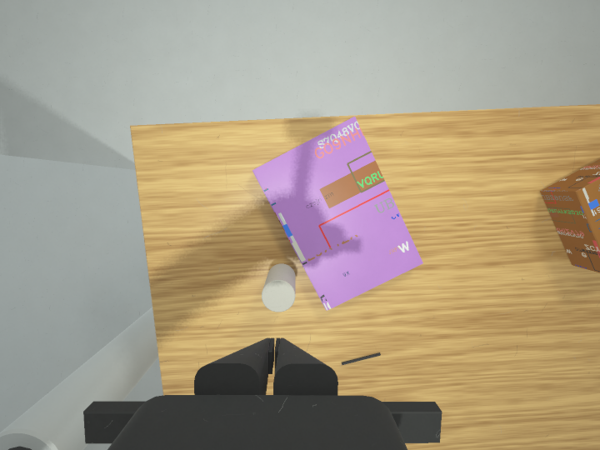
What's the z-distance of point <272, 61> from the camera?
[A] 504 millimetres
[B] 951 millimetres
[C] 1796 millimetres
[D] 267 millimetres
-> B
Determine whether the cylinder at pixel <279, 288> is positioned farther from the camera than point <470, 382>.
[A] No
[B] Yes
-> A
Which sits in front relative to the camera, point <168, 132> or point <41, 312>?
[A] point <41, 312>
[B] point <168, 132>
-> B
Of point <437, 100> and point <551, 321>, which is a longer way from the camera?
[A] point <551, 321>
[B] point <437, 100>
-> B
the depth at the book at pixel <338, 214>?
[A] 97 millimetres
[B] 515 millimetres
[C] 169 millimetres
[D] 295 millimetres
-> D
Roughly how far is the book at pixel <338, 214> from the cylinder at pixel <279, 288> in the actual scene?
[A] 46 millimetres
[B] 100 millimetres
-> B
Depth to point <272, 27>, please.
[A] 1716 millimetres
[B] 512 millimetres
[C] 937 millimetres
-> C
